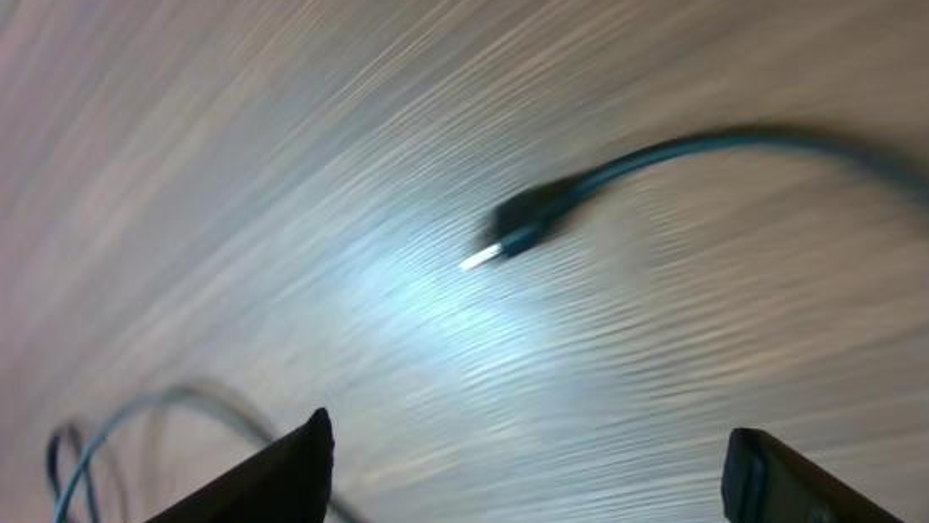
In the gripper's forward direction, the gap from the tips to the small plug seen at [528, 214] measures 0.121m.
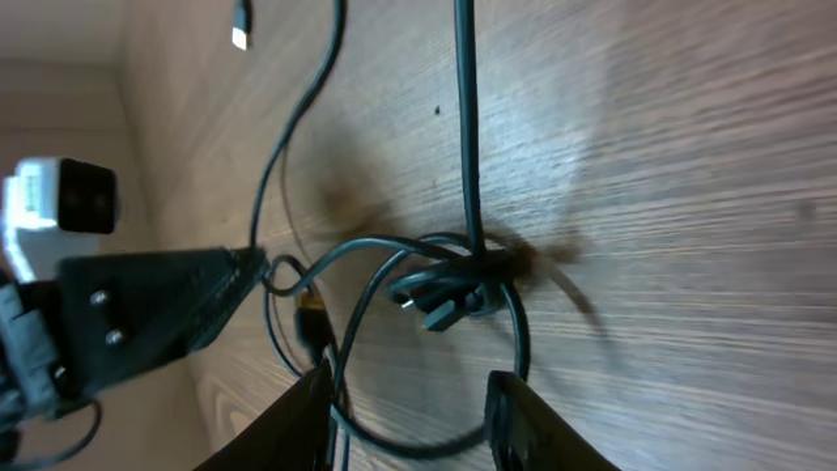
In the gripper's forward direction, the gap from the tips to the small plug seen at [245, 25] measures 0.287m.
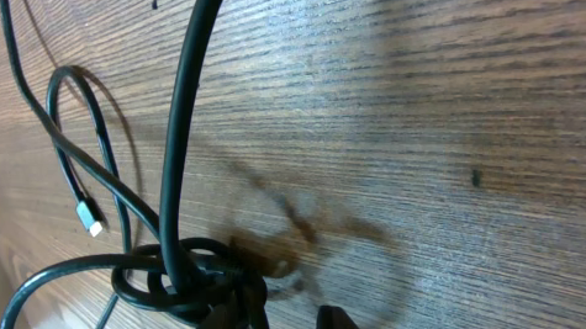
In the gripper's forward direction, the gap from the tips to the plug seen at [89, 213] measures 0.183m.
